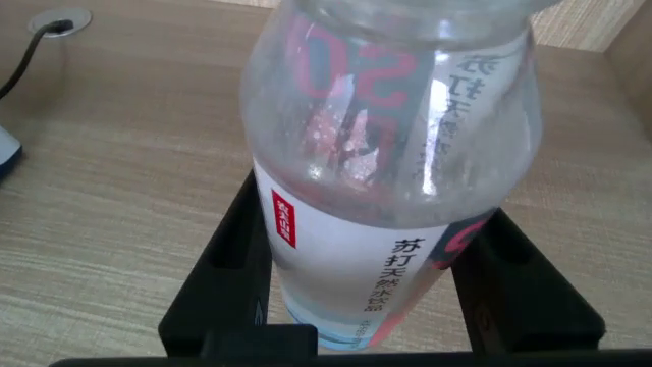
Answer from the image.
Estimate how far from the lens the spot at pixel (564, 18) is.

32.7 cm

What distance is the spot at pixel (36, 61) from the camera at?

35.0 cm

Between the spot at pixel (36, 61) and the spot at pixel (167, 90), how far is it?

15.1 cm

Is the spot at pixel (338, 327) nearer to the point the photo was taken from than the spot at pixel (167, 90)?

yep

Give the depth of the spot at pixel (236, 141) relative to the camera.

29.6 cm

